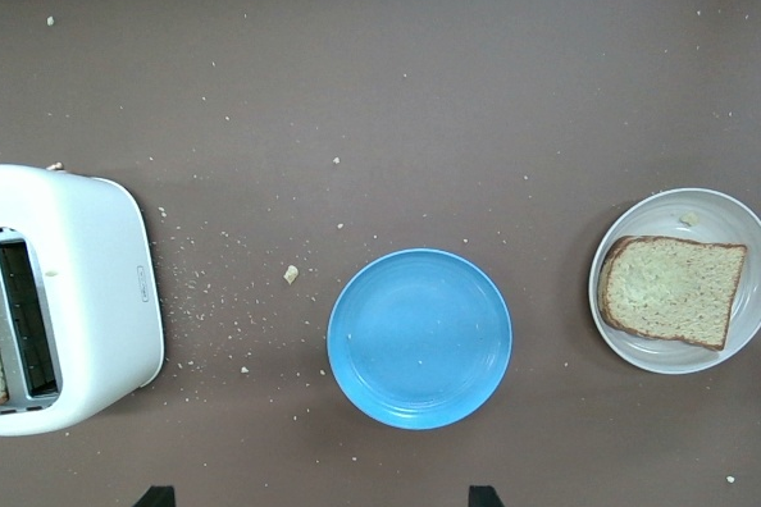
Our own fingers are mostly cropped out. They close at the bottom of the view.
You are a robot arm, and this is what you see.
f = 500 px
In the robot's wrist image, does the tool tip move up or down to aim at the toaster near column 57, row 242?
up
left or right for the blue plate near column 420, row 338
right
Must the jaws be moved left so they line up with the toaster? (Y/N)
Y
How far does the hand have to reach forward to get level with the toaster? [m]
0.231 metres
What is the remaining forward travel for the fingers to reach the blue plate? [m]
0.386 metres
